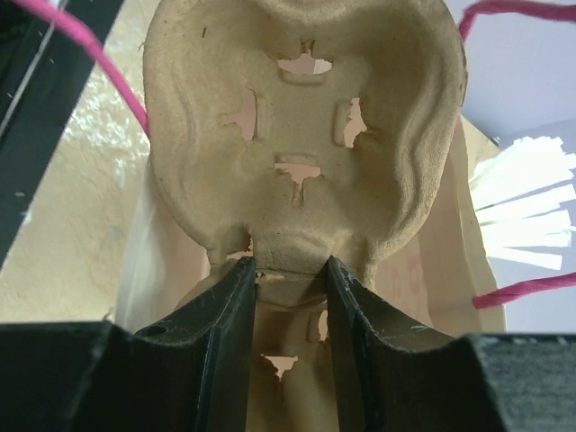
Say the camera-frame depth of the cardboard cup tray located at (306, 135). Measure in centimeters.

Approximately 15.4 cm.

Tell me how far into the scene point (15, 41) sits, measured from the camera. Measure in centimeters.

Estimated at 30.2 cm.

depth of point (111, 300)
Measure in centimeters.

Around 33.6 cm.

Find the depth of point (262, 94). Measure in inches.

Point (262, 94) sits about 5.9 in away.

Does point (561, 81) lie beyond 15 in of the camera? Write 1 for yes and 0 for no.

1

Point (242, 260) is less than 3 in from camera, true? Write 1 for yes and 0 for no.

0

